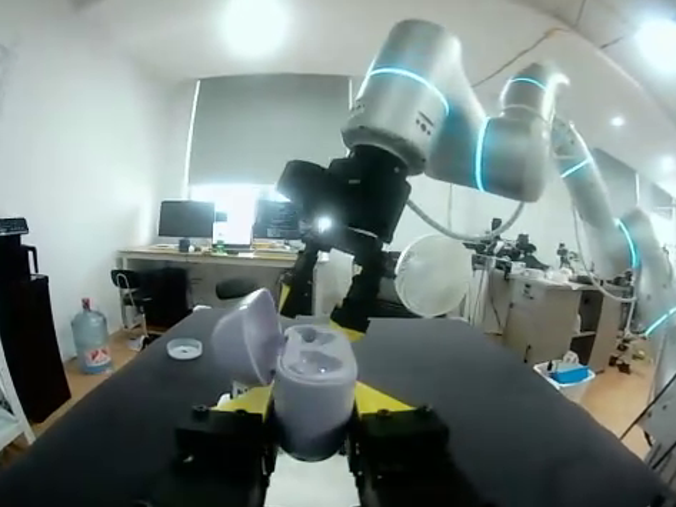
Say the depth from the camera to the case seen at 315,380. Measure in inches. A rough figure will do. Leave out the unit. 3
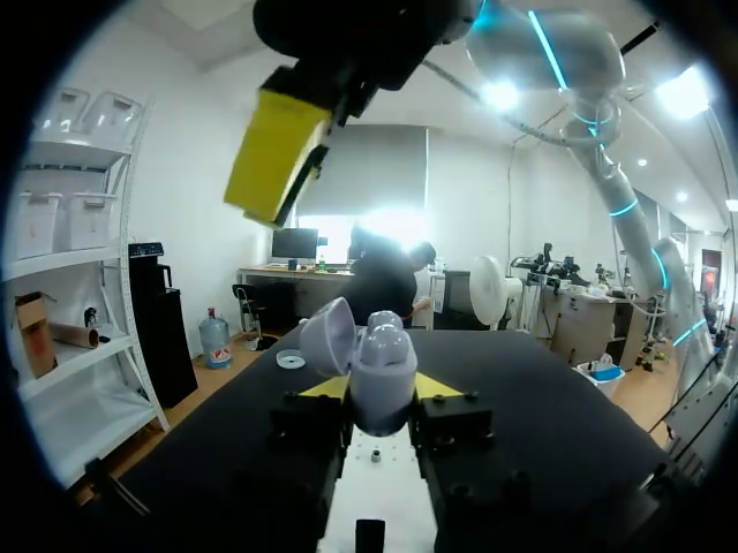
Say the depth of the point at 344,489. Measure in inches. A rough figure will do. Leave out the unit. 7
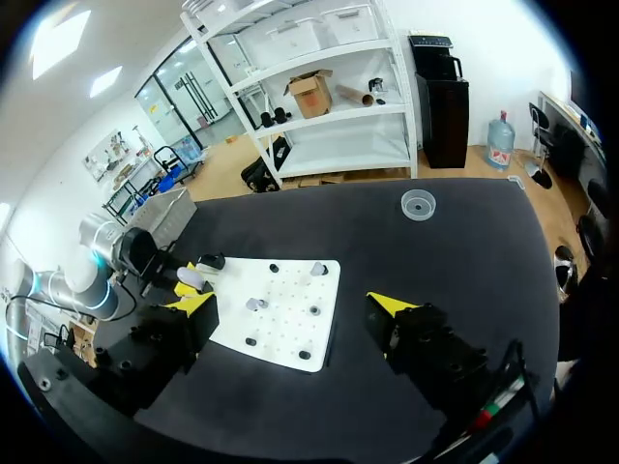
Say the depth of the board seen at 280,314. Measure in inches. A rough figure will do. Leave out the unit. 10
